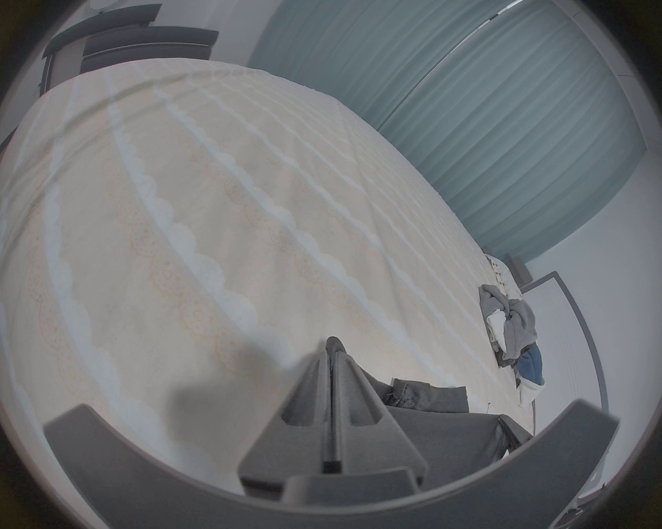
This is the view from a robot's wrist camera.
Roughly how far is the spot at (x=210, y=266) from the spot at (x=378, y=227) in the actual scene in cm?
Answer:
19.6
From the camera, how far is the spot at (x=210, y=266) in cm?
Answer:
9.4
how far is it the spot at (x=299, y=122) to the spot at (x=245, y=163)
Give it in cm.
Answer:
22.0
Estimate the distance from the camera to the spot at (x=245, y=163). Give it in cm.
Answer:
15.2
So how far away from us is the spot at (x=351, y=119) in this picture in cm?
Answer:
62.9
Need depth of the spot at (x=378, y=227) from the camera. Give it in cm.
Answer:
22.8
